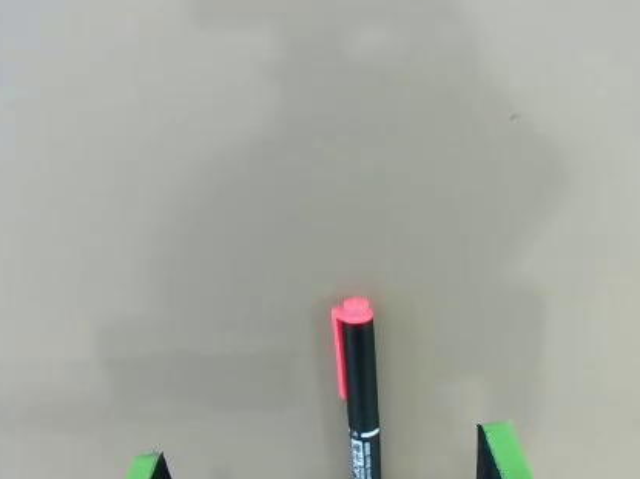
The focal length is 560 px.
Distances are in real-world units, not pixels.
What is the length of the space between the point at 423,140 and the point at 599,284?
0.079m

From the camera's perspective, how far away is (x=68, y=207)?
17.7 cm

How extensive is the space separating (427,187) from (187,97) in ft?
0.260

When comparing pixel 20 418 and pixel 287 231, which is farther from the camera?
pixel 20 418

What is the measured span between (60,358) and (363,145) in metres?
0.135

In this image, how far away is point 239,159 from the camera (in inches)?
6.75

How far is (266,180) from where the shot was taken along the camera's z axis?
0.173 meters

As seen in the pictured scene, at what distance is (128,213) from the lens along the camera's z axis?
0.581 ft

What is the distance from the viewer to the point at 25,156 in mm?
173

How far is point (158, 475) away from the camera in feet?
0.414

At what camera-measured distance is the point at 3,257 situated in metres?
0.183

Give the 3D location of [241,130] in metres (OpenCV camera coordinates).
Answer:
(-0.024, -0.034, 0.169)

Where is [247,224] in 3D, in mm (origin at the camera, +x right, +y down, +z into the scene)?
(-23, -5, 177)

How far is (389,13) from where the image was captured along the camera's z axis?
15.8cm

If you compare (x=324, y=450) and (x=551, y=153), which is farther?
(x=324, y=450)

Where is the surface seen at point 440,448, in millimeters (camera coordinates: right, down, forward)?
(46, 78, 196)

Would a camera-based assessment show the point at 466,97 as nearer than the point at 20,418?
Yes

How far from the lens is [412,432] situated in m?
0.194

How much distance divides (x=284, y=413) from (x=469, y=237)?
0.090 m

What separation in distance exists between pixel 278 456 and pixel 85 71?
153mm
